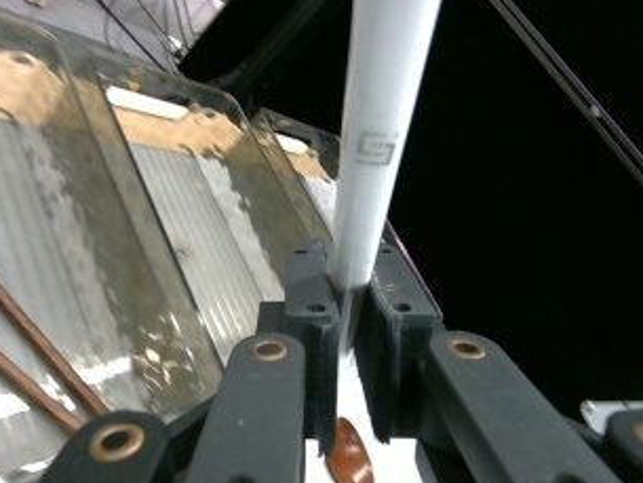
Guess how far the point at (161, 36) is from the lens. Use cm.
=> 189.8 cm
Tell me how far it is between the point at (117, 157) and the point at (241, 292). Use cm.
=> 17.0 cm
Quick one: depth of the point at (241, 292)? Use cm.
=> 40.5 cm
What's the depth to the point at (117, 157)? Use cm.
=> 27.6 cm
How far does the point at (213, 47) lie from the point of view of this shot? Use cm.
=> 160.7 cm
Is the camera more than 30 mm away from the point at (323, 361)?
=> yes
